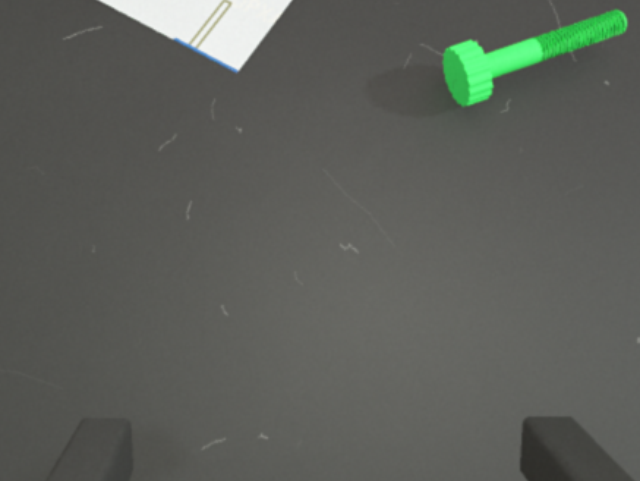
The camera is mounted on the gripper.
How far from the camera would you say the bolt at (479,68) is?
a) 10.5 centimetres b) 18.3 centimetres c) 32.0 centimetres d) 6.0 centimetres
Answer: b)
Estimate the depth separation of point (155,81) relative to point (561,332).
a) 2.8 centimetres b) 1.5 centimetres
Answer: a)
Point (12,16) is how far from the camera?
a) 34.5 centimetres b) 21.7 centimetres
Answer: b)
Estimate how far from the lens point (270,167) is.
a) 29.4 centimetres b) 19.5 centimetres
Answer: b)
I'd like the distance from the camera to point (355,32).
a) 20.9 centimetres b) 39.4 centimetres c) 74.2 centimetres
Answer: a)
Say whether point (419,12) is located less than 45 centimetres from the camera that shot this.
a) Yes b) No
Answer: a)
